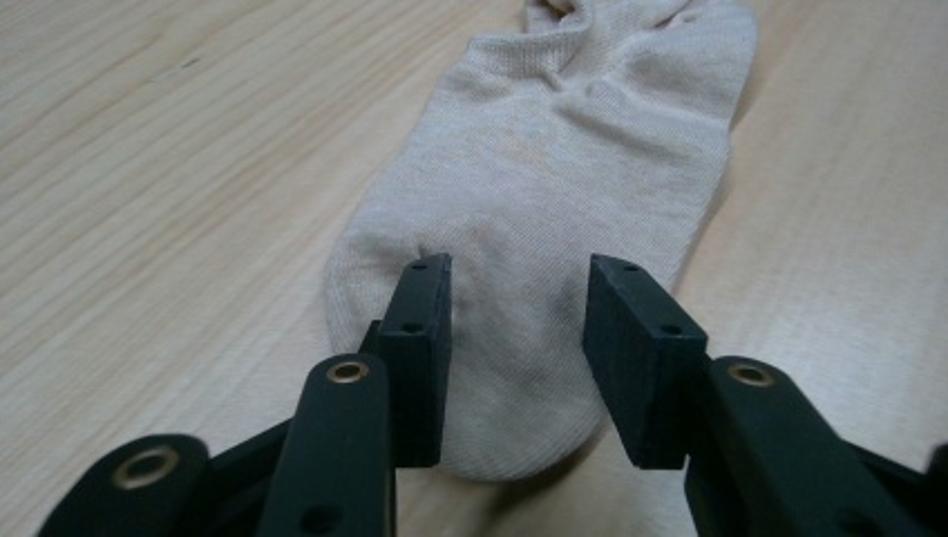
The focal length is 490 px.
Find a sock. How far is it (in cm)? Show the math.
Location: (557, 166)
Edges: (410, 141), (674, 279)
Span in the image = √((674 - 410)² + (279 - 141)²) = 298 px
Physical span ≈ 7.6 cm
Depth = focal length × physical span / span in the image = 490 × 7.6 / 298 = 12.5 cm
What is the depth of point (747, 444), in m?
0.05
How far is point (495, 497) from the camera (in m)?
0.09
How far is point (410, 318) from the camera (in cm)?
7.1
